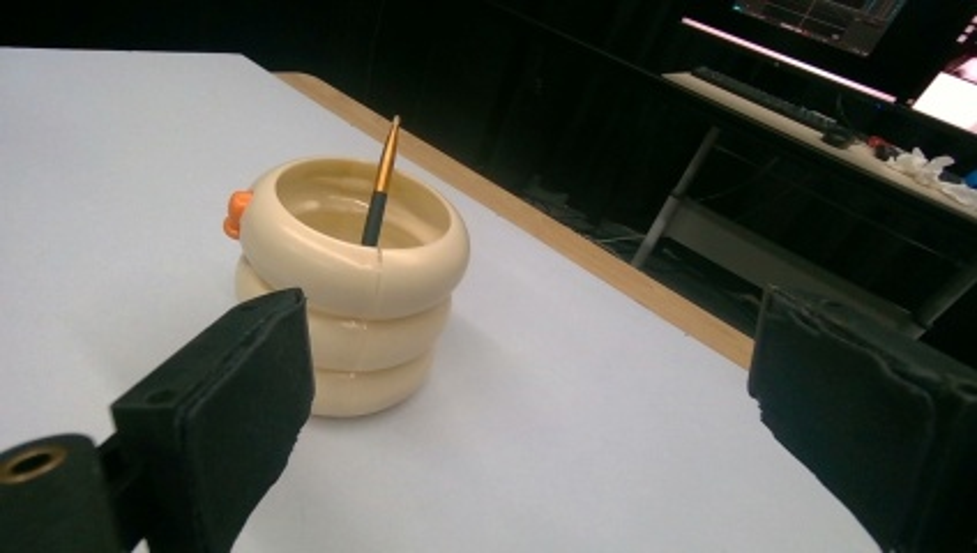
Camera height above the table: 21 centimeters.
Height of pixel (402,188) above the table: 9 centimeters.
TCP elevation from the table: 15 centimeters.
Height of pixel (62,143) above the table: 0 centimeters.
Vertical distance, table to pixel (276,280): 8 centimeters.
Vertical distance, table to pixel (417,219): 8 centimeters.
